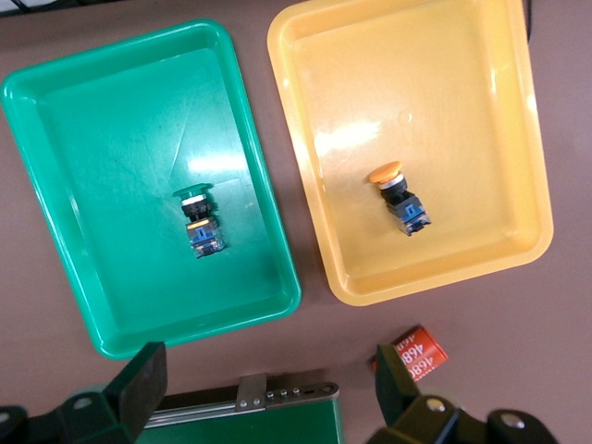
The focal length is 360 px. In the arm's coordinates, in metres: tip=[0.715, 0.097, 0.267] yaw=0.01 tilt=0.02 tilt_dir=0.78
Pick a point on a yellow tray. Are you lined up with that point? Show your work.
Yellow tray: pixel (420, 83)
Going straight down, the gripper lands at: (284, 253)
Offset right in the picture ≈ 0.157 m
Offset up in the picture ≈ 0.189 m
Picture right, in the arm's axes = (cos(yaw), sin(yaw)) = (cos(0.01), sin(0.01)) = (1.000, 0.010)
Picture up, in the arm's axes = (-sin(yaw), cos(yaw)) = (-0.010, 1.000)
Move = offset right · picture right + offset up · picture up = 0.157 · (1.000, 0.010) + 0.189 · (-0.010, 1.000) = (0.155, 0.191) m
New position = tip + move = (0.715, 0.097) + (0.155, 0.191) = (0.870, 0.288) m
Length of the move = √(0.155² + 0.191²) = 0.246 m
Lined up (within 0.02 m)? 0.246 ≥ 0.02, so no
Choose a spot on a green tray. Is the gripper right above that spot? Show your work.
Green tray: pixel (124, 124)
Going straight down, the gripper lands at: (284, 253)
Offset right in the picture ≈ -0.179 m
Offset up in the picture ≈ 0.148 m
Picture right, in the arm's axes = (cos(yaw), sin(yaw)) = (cos(0.01), sin(0.01)) = (1.000, 0.010)
Picture up, in the arm's axes = (-sin(yaw), cos(yaw)) = (-0.010, 1.000)
Move = offset right · picture right + offset up · picture up = -0.179 · (1.000, 0.010) + 0.148 · (-0.010, 1.000) = (-0.180, 0.146) m
New position = tip + move = (0.715, 0.097) + (-0.180, 0.146) = (0.535, 0.243) m
Length of the move = √((-0.180)² + 0.146²) = 0.232 m
Lined up (within 0.02 m)? 0.232 ≥ 0.02, so no
